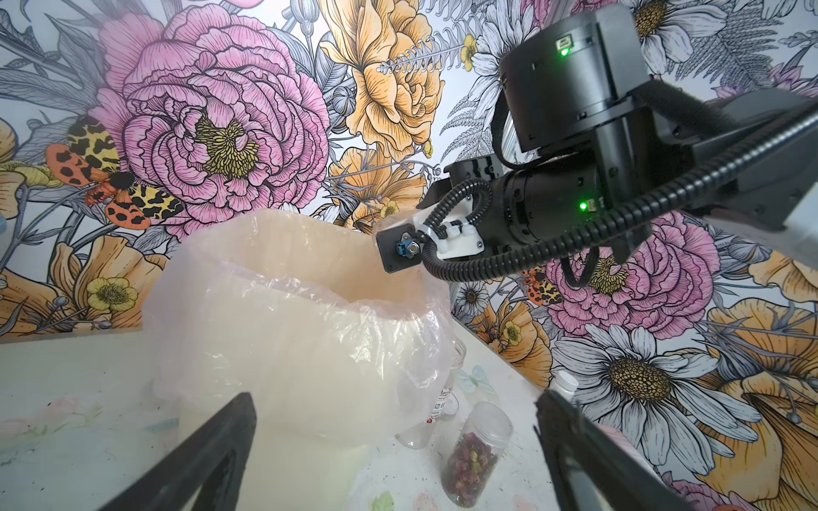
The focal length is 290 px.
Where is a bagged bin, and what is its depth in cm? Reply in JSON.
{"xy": [277, 313], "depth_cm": 20.1}
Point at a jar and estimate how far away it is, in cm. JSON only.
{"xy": [487, 432], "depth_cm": 36.4}
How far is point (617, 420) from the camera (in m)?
0.660
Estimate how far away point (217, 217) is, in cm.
51.2
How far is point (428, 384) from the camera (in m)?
0.238
